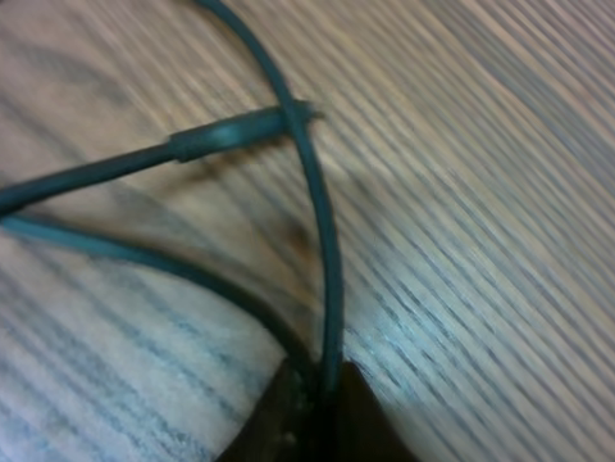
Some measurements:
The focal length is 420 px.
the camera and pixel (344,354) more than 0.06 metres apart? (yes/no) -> yes
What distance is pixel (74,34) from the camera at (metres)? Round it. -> Looks like 0.11 metres.
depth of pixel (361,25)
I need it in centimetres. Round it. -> It's about 12 centimetres away.
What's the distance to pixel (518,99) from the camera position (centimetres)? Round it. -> About 11 centimetres from the camera.
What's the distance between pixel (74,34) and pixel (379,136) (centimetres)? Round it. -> About 9 centimetres.
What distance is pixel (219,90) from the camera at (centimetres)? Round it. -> I'd say 11 centimetres.
